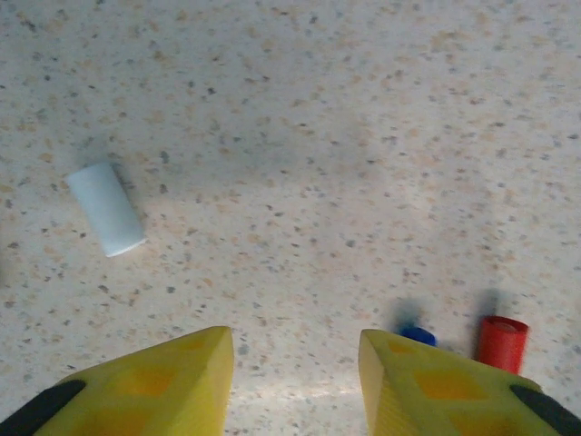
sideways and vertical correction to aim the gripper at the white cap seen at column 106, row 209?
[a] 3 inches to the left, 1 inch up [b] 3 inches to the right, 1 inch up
a
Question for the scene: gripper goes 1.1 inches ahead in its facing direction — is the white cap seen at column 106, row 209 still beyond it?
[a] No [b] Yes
b
